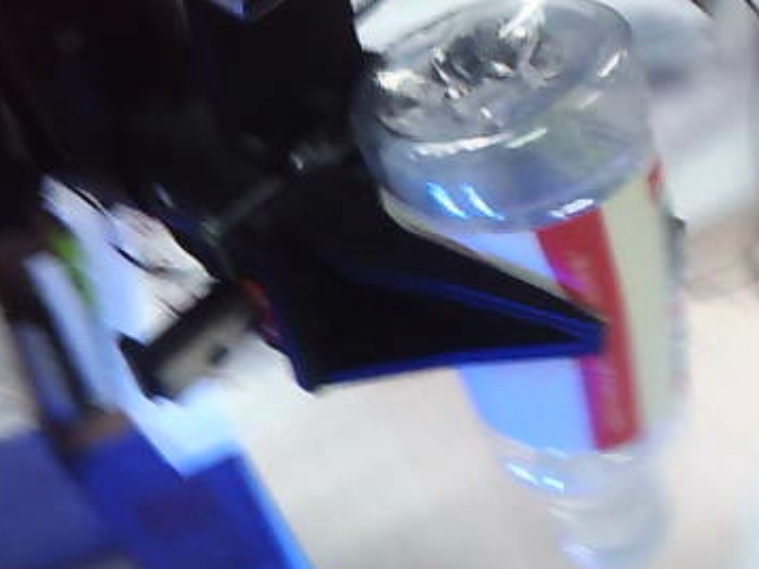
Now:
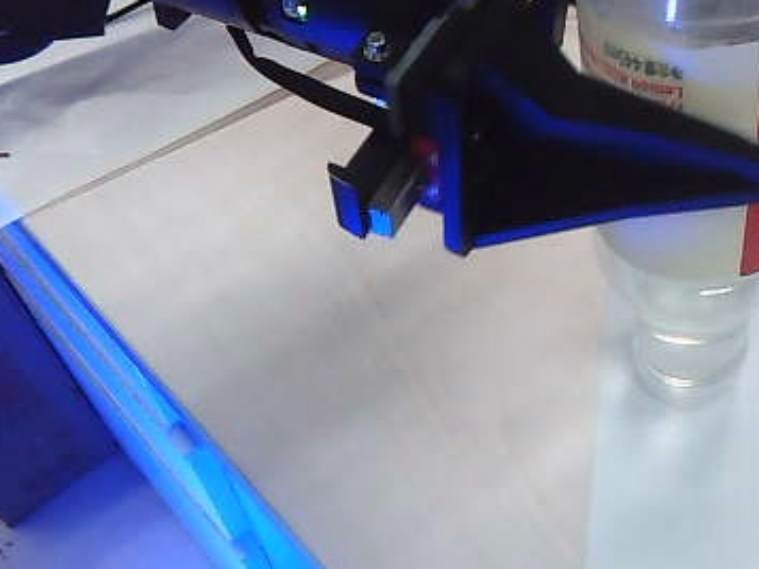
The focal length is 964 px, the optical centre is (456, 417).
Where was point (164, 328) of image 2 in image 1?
[349, 562]
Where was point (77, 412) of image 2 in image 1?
[250, 524]
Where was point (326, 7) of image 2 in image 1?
moved
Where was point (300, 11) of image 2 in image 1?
moved
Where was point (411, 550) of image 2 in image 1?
out of view
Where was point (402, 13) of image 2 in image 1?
moved
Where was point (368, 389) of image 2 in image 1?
out of view
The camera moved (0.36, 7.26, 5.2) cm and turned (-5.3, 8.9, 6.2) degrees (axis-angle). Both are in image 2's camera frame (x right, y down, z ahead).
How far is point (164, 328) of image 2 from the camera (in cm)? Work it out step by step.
Same point in image 1: (349, 562)
Lens distortion: small
With the camera's turn undone = (349, 562) rotated by (5.3, -8.9, -6.2) degrees = (208, 494)
Shift in y = 494 - 328 = 166 px
Pixels from centre = 494 - 417 = 77 px
Depth = (focal length * move down - pixels from centre * move ahead) / shift = (964 * 7.26 - 77 * 5.2) / 166 = (6998.64 - 400.4) / 166 = 6598.24 / 166 = 39.7 cm
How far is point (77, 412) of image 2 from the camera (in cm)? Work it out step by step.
Same point in image 1: (250, 524)
Lens distortion: small
With the camera's turn undone = (250, 524) rotated by (5.3, -8.9, -6.2) degrees = (98, 468)
Shift in y = 468 - 412 = 56 px
Pixels from centre = 468 - 417 = 51 px
Depth = (focal length * move down - pixels from centre * move ahead) / shift = (964 * 7.26 - 51 * 5.2) / 56 = (6998.64 - 265.2) / 56 = 6733.44 / 56 = 120.2 cm
